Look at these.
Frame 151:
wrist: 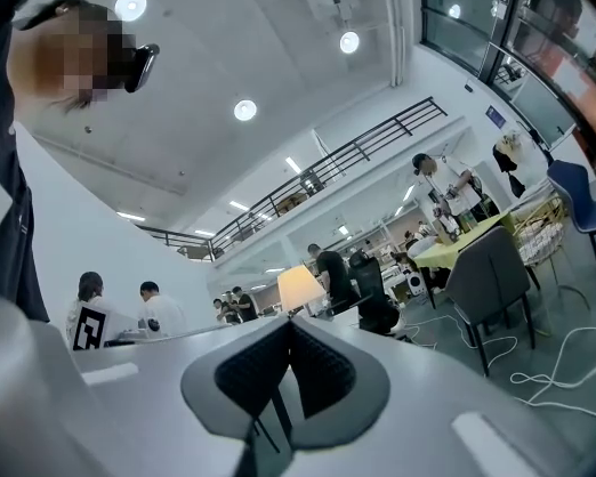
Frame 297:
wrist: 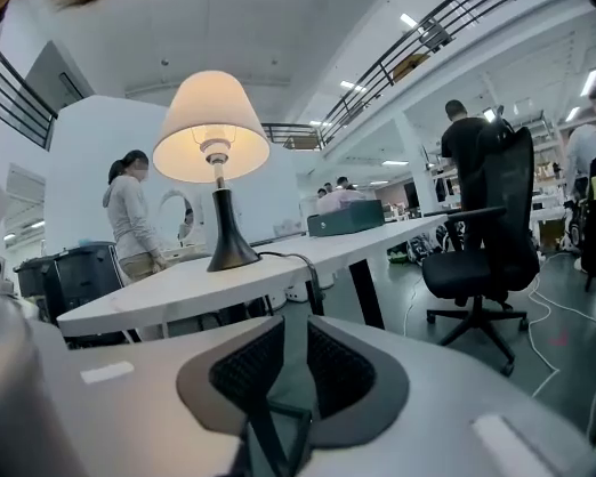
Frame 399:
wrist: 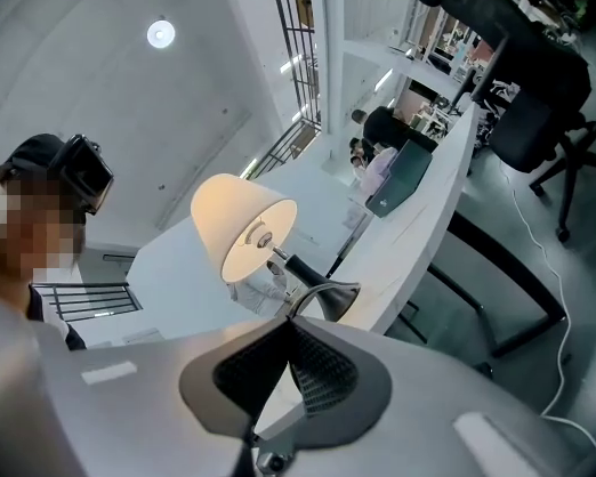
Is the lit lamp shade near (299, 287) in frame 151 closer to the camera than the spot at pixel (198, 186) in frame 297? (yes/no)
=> Yes
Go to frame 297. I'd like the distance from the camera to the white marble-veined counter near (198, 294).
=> About 13 cm
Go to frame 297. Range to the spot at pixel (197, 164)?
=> About 31 cm
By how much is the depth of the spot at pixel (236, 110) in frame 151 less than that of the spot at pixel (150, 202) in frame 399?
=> 141 cm
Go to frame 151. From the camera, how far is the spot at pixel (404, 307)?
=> About 256 cm
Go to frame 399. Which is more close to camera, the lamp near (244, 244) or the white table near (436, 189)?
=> The white table
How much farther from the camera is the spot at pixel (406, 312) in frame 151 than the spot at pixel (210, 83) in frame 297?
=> 209 cm
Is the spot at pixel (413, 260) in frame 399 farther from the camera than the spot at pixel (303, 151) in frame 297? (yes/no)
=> No
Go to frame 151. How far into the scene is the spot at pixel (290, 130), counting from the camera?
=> About 448 cm
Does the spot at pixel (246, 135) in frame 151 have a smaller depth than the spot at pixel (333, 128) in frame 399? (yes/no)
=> No
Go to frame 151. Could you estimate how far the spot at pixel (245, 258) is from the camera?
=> About 440 cm
